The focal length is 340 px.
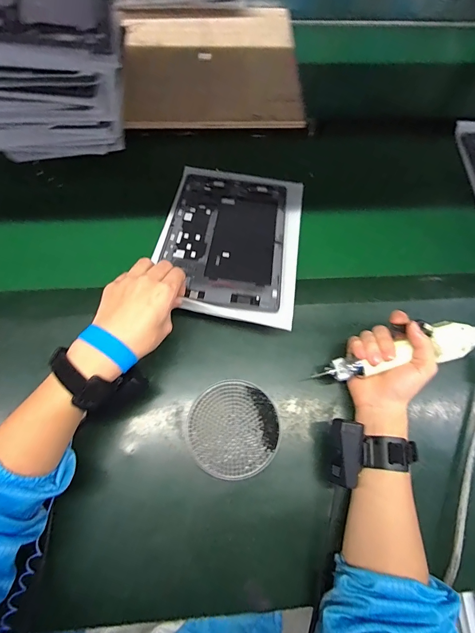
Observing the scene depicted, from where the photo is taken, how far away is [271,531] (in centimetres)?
39.4

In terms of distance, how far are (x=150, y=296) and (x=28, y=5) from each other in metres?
0.44

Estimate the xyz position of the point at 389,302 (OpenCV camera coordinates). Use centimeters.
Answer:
(21.9, -2.1, 48.7)

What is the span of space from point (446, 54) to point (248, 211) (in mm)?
722

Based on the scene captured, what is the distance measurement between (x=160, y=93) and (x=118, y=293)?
50.3 cm

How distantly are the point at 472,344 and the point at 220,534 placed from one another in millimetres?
371

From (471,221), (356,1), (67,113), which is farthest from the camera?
(356,1)

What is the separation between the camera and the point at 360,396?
16.27 inches

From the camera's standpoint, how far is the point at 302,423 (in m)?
0.43

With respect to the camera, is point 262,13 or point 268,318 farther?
point 262,13

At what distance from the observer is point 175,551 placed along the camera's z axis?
1.242 ft

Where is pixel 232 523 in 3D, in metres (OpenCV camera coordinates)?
(-0.006, 0.240, 0.394)

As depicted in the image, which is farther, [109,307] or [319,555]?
[319,555]

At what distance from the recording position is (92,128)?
0.52 meters

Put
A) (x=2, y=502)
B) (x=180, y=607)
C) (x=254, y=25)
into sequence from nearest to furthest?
(x=2, y=502) → (x=180, y=607) → (x=254, y=25)

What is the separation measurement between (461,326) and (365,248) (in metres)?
0.20

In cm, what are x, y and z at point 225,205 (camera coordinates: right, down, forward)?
(-1.9, -17.5, 53.6)

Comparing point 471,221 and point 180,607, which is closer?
point 180,607

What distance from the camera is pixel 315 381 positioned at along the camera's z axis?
0.46m

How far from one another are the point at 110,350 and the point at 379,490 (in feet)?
1.06

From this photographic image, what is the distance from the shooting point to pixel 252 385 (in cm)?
43.8

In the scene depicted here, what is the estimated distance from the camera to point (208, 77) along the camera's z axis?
63.0 centimetres

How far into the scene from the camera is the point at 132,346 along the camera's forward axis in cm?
33.8
